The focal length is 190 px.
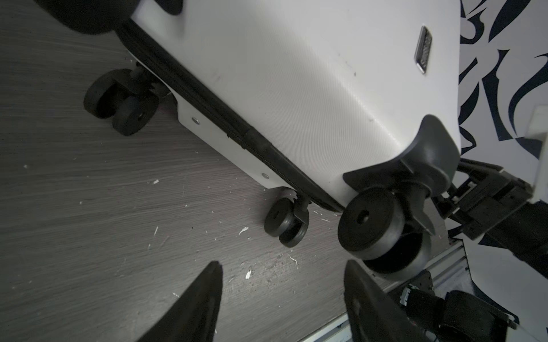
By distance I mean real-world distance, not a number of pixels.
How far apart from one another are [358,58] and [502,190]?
0.720ft

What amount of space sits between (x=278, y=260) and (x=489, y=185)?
0.28m

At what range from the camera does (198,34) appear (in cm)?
11.9

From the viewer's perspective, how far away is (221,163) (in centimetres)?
29.2

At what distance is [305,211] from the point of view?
283 mm

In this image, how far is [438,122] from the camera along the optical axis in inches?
5.66

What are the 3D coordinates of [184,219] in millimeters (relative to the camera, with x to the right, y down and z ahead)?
(-129, 70, 258)

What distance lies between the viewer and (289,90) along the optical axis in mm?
119

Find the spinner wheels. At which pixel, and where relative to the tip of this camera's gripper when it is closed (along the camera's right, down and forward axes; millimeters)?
(368, 222), offset (68, -10, 52)

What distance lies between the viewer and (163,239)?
0.24 meters

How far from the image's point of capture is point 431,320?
0.36m

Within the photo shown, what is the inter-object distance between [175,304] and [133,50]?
17.0cm

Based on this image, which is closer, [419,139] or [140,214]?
[419,139]

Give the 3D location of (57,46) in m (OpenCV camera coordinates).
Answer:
(-0.262, -0.129, 0.225)

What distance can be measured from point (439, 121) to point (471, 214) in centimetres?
13.2

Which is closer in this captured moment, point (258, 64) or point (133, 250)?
point (258, 64)

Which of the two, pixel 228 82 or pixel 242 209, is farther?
pixel 242 209

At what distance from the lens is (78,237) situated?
8.23 inches
